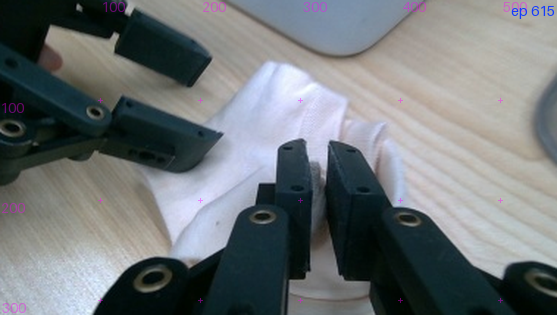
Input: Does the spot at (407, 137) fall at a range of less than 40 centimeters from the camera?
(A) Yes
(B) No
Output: A
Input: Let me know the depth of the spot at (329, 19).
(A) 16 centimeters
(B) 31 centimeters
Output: A
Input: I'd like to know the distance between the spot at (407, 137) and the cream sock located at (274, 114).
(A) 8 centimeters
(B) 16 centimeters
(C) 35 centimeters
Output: A
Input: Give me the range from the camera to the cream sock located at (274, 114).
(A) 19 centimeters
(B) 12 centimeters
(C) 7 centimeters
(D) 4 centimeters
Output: B
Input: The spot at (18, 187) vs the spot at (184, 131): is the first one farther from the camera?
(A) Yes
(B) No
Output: A
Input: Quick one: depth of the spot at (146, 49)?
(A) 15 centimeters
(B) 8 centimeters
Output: A
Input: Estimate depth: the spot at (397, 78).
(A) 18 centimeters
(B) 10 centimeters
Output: A
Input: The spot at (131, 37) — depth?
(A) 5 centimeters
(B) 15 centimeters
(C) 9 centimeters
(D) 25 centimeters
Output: B
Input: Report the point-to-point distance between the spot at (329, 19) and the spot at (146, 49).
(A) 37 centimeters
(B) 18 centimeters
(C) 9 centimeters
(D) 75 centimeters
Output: C
